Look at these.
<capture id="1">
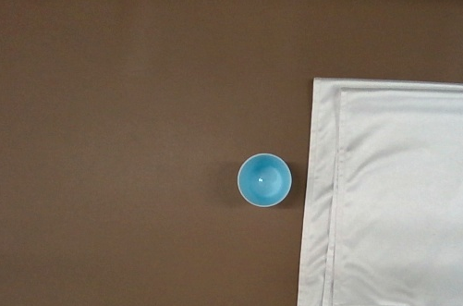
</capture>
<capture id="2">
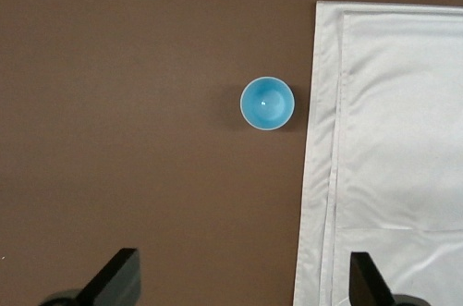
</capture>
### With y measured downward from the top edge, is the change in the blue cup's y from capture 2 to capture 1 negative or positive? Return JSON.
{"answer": "positive"}

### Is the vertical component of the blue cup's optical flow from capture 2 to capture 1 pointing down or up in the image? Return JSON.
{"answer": "down"}

